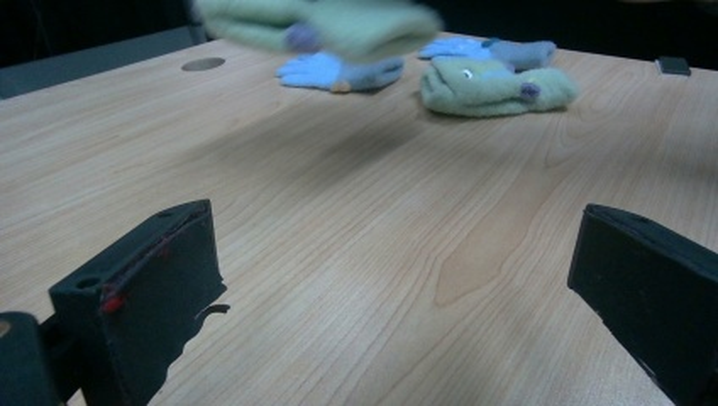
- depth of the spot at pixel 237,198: 21.7 centimeters
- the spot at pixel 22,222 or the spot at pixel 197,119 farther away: the spot at pixel 197,119
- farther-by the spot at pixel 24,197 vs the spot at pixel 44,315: 7.4 centimeters
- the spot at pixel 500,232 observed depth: 18.3 centimeters
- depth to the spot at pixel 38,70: 113.8 centimeters
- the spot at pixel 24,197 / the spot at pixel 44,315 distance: 11.9 centimeters
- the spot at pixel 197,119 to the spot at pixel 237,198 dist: 13.2 centimeters
